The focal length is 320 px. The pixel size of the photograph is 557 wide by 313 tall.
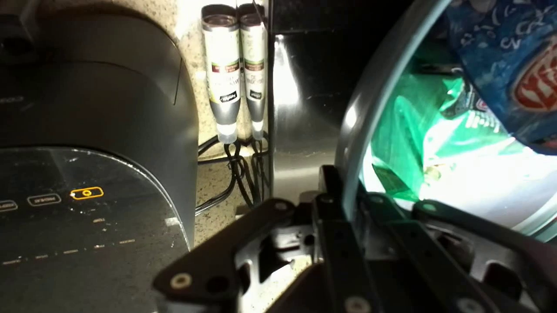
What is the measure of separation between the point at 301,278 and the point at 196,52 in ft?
1.57

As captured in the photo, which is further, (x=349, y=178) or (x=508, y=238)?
(x=349, y=178)

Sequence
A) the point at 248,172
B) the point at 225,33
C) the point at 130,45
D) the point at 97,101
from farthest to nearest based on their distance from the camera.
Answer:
the point at 248,172 > the point at 225,33 > the point at 130,45 > the point at 97,101

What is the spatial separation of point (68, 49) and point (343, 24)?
29.3cm

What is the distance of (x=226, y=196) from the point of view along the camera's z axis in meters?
0.52

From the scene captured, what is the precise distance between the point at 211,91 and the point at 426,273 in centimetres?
46.3

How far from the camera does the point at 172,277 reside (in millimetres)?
86

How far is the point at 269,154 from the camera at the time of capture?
0.30 meters

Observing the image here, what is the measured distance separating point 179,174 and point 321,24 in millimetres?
213

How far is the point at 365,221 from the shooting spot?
0.13 meters

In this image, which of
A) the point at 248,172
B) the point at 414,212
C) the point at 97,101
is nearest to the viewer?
the point at 414,212

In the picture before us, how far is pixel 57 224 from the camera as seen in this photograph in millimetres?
273

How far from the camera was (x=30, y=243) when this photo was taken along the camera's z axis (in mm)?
279

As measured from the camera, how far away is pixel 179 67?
1.489 ft

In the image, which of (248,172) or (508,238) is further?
(248,172)

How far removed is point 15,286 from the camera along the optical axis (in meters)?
0.31

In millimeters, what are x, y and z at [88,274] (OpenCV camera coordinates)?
(-192, 117, 320)

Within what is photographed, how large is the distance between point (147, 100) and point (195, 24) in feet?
0.67

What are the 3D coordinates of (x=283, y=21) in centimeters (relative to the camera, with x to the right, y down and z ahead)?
(0.1, -9.1, 21.3)

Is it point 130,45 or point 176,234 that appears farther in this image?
point 130,45

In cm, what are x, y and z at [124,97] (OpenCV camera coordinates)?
(-14.9, -5.8, 30.5)

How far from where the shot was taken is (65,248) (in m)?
0.29

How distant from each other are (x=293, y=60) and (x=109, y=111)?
16.9cm
